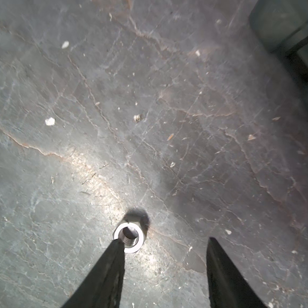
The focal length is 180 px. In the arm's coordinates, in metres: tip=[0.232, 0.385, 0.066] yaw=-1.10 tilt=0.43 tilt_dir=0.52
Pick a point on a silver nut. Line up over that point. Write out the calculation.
Silver nut: at (130, 237)
Where the gripper would land: (164, 210)
Error right in the picture ≈ -0.028 m
Error up in the picture ≈ -0.020 m
Picture right, in the arm's axes = (cos(yaw), sin(yaw)) = (cos(-1.10), sin(-1.10)) = (0.454, -0.891)
Picture up, in the arm's axes = (-sin(yaw), cos(yaw)) = (0.891, 0.454)
Move = error right · picture right + error up · picture up = -0.028 · (0.454, -0.891) + (-0.020) · (0.891, 0.454) = (-0.031, 0.016) m
Target = tip + move = (0.232, 0.385) + (-0.031, 0.016) = (0.201, 0.401) m
Distance to move = √((-0.031)² + 0.016²) = 0.035 m
Lined up before moving (within 0.02 m)? 0.035 ≥ 0.02, so no
